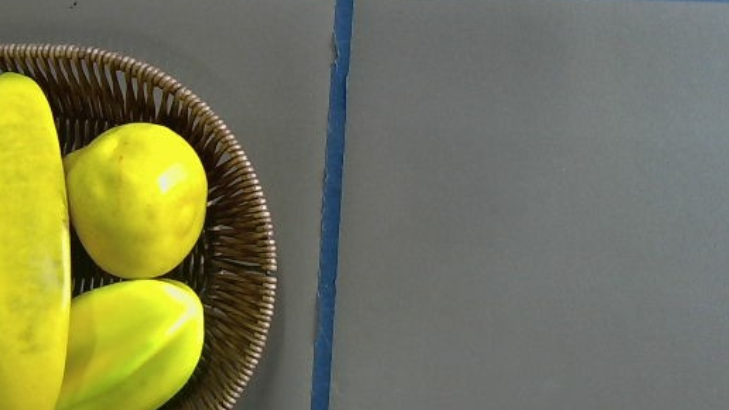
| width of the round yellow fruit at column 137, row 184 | 64 mm |
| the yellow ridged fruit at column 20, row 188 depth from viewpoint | 294 mm |
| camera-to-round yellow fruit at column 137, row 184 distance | 297 mm |
